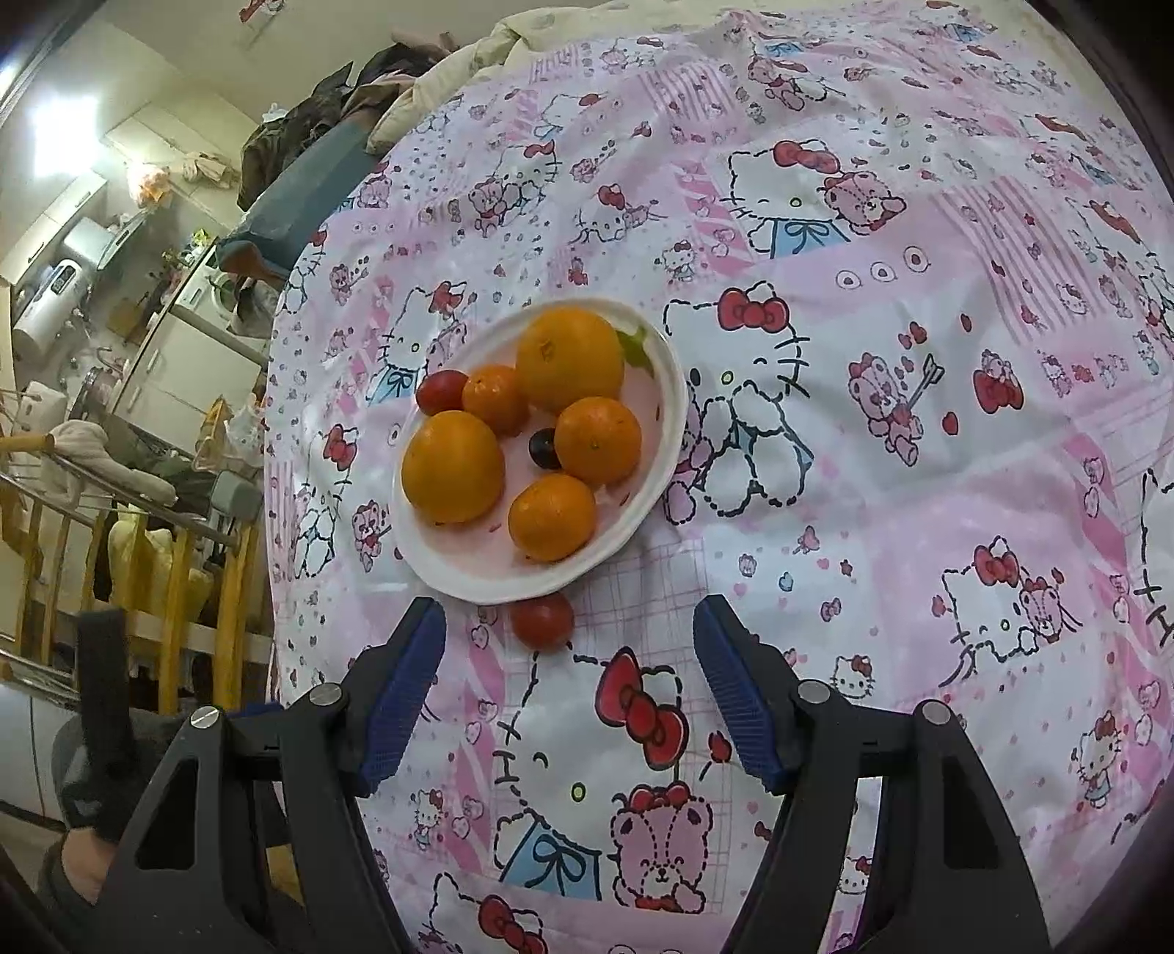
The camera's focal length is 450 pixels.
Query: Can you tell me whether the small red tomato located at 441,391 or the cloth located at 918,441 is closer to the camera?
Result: The cloth is nearer.
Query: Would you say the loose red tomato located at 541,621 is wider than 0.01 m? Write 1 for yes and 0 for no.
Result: 1
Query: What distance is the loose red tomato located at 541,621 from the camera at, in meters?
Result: Close to 0.205 m.
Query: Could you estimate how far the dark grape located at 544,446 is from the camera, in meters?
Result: It's about 0.250 m away.
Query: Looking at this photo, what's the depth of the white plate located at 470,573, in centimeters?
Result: It's roughly 24.0 cm from the lens.
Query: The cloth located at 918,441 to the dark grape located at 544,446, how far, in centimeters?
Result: I get 19.2 cm.
